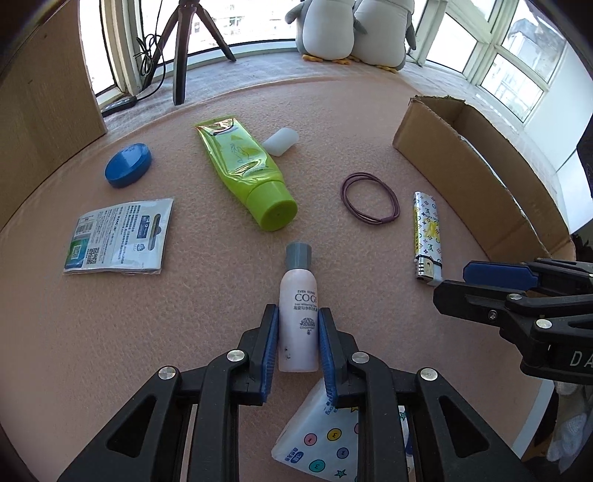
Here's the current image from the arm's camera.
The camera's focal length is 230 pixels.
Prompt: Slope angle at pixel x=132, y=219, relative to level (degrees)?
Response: 6°

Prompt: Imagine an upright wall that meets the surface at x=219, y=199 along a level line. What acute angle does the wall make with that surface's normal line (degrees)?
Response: 0°

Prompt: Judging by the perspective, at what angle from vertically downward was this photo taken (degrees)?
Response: 29°

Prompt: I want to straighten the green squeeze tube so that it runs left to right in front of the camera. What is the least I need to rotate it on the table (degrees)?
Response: 60°

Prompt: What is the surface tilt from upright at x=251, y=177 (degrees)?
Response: 73°

